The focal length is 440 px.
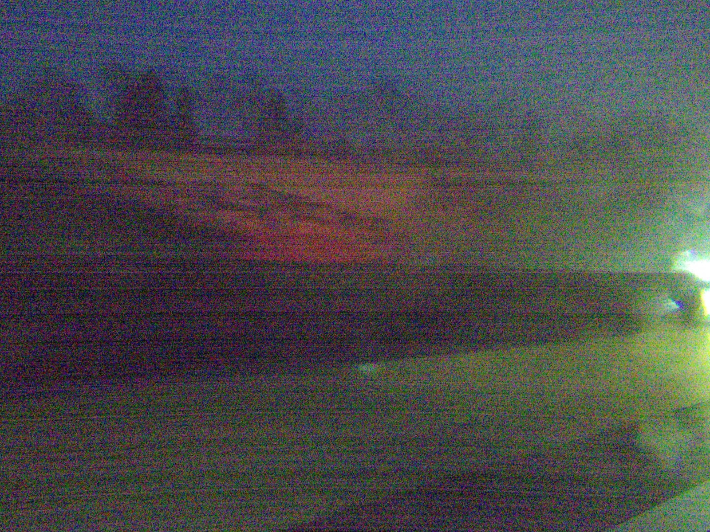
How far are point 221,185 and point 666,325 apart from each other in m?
26.7

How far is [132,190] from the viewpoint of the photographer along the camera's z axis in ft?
90.3

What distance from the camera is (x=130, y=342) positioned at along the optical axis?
2866mm

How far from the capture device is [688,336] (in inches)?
224

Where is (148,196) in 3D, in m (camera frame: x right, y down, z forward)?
(-13.21, -4.27, 27.71)

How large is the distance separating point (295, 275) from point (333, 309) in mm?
562

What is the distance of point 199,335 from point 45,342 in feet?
3.05

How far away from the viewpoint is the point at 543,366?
410cm

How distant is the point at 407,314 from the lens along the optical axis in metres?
5.31

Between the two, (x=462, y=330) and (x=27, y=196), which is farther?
(x=27, y=196)

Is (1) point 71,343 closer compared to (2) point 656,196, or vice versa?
(1) point 71,343

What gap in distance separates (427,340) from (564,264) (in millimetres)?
3533

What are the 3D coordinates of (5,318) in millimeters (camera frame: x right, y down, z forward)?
(-2320, 334, 2839)

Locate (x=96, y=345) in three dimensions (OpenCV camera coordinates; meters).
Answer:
(-1.65, 0.49, 2.75)

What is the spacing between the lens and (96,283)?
3403 mm

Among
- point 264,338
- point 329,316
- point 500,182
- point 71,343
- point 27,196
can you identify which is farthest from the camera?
point 500,182

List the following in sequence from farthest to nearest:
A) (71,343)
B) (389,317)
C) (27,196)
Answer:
(27,196)
(389,317)
(71,343)

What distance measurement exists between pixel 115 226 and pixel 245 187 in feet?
27.5

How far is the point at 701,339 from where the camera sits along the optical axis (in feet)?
19.5

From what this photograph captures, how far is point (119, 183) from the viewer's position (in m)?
27.4

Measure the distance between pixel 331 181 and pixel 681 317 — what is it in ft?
80.6

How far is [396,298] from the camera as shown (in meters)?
5.25

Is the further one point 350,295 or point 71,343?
point 350,295
